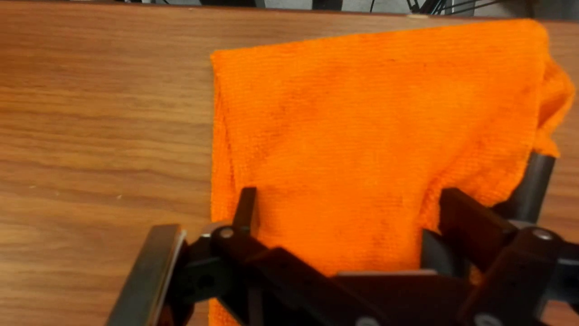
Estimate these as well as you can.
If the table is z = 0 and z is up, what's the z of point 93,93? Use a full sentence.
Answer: Relative to the table, the height of point 93,93 is 0.000 meters.
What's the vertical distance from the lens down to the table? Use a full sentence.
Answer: The lens's height over the table is 0.169 meters.
